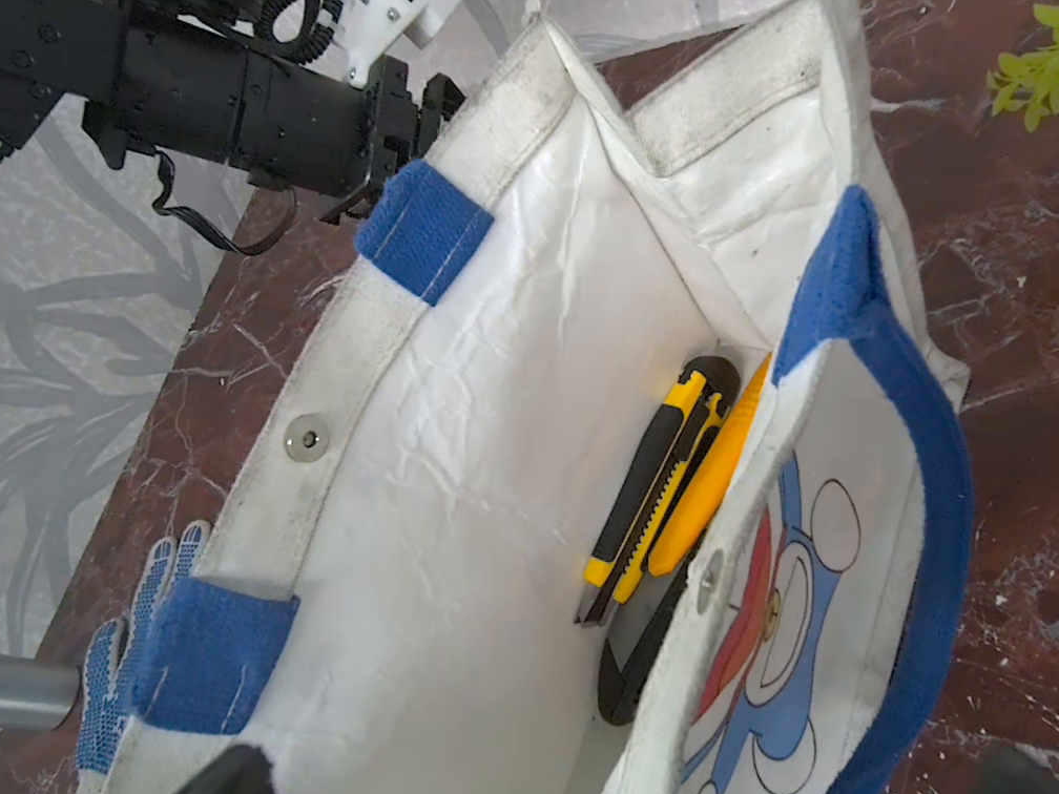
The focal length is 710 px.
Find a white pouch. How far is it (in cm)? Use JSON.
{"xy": [474, 401], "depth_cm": 28.5}
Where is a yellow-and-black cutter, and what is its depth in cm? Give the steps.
Position in the image: (690, 414)
Opposite edges: (582, 623), (720, 357)
Size in pixels = sqrt((720 - 582)^2 + (623 - 357)^2) = 300 px
Real size ≈ 15.7 cm
Depth = focal length * real size / size in pixels = 710 * 15.7 / 300 = 37.2 cm
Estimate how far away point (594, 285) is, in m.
0.316
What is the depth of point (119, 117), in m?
0.316
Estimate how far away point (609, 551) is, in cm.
36.9
